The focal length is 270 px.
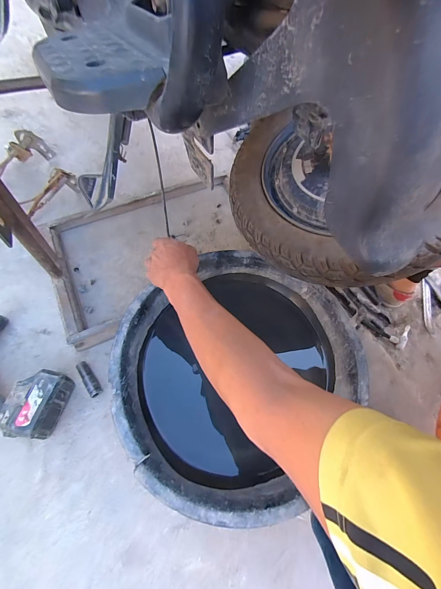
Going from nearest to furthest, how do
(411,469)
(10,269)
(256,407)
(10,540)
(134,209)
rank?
(411,469), (256,407), (10,540), (10,269), (134,209)

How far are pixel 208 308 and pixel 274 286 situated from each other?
0.318m

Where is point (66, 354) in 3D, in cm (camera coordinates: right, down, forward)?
(-34.2, 13.3, 61.1)

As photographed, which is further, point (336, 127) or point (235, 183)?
point (235, 183)

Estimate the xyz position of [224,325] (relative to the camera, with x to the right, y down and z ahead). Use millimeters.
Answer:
(4, 34, 303)

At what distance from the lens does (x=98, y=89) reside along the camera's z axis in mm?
206

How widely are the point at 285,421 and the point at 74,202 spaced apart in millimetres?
844

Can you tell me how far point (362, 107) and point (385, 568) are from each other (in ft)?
0.851

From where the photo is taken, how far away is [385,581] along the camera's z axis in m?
0.130

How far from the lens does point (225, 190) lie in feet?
2.845

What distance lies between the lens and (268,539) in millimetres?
492

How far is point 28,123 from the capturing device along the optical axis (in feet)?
3.207

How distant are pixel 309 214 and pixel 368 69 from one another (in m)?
0.263

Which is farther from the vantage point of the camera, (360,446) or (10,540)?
(10,540)

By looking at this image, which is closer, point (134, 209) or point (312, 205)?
point (312, 205)

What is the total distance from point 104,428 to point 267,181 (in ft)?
1.858

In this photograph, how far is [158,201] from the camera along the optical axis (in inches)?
32.02

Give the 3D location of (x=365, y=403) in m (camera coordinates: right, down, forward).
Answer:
(0.244, 0.183, 0.462)

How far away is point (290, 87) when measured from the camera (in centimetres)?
20.1

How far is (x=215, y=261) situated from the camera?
0.583 meters

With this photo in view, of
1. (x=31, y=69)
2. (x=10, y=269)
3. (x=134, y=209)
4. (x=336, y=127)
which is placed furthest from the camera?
(x=31, y=69)

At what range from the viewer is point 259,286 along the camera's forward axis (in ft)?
2.059

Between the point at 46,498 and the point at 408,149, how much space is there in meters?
0.710
